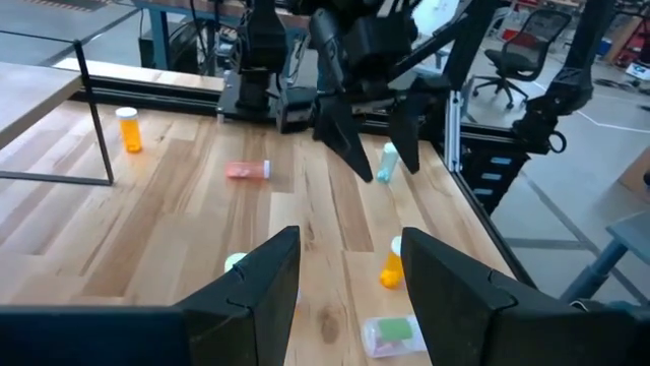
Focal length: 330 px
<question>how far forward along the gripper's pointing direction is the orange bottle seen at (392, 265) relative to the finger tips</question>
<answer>Around 21.9 cm forward.</answer>
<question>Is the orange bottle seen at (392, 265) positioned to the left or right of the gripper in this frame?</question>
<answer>Right.</answer>
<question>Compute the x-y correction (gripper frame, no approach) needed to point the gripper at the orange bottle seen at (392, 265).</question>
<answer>Move 6.2 cm right and 15.4 cm down.</answer>
